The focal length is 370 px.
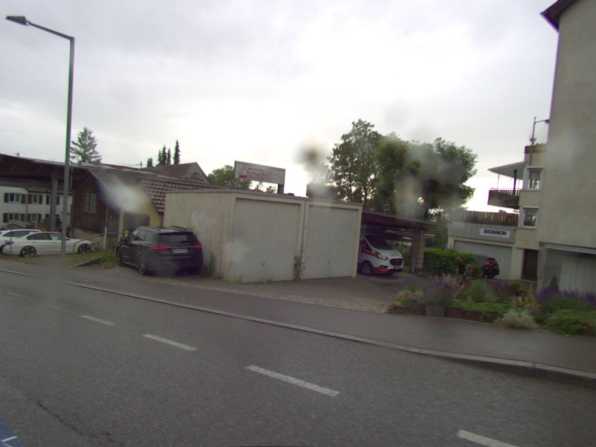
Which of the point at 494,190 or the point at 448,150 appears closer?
the point at 448,150

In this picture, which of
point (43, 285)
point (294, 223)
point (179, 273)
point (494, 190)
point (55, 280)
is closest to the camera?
point (43, 285)

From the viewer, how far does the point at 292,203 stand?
42.2ft

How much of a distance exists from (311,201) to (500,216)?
20.4 m

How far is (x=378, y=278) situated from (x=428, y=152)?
686 centimetres

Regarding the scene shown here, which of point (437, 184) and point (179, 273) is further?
point (437, 184)

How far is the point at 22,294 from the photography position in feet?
26.8

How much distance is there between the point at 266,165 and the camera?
41.9 feet

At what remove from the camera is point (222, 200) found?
38.0 feet

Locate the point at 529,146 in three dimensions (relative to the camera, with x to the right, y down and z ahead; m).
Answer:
(15.83, -5.17, 26.63)

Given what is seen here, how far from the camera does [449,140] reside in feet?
65.2

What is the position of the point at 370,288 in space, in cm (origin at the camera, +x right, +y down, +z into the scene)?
(261, 230, 1378)

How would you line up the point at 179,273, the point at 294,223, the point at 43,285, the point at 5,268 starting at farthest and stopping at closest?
the point at 5,268, the point at 294,223, the point at 179,273, the point at 43,285

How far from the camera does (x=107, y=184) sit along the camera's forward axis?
882 inches

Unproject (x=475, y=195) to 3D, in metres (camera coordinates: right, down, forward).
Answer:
(8.61, -1.32, 18.76)

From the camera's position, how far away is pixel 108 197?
2160 centimetres

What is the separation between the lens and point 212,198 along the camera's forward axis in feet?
39.7

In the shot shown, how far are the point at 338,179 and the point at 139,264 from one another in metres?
29.9

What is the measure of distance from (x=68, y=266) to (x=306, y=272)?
10.4 metres

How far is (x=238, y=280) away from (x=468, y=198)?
12.6 metres

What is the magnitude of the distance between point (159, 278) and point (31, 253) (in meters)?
13.8

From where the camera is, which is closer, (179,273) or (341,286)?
(179,273)

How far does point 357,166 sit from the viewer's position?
39529 millimetres
